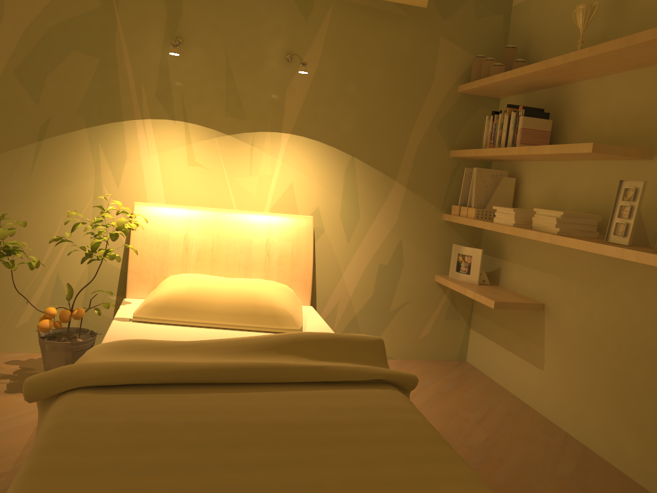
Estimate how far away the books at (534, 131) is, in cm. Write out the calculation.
Edges: (517, 130), (551, 130)
True size ~ 17.5 cm
Size in the image = 551 - 517 = 34 px
Focal length ~ 570 px
Distance = focal length * true size / size in the image = 570 * 17.5 / 34 = 293.4 cm
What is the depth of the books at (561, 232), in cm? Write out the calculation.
Edges: (532, 229), (597, 235)
True size ~ 31.0 cm
Size in the image = sqrt((597 - 532)**2 + (235 - 229)**2) = 65 px
Distance = focal length * true size / size in the image = 570 * 31.0 / 65 = 271.8 cm
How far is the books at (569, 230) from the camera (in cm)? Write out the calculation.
Edges: (532, 227), (597, 235)
True size ~ 31.0 cm
Size in the image = sqrt((597 - 532)**2 + (235 - 227)**2) = 65 px
Distance = focal length * true size / size in the image = 570 * 31.0 / 65 = 271.8 cm
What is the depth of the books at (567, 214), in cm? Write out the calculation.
Edges: (534, 211), (601, 218)
True size ~ 31.9 cm
Size in the image = sqrt((601 - 534)**2 + (218 - 211)**2) = 67 px
Distance = focal length * true size / size in the image = 570 * 31.9 / 67 = 271.4 cm
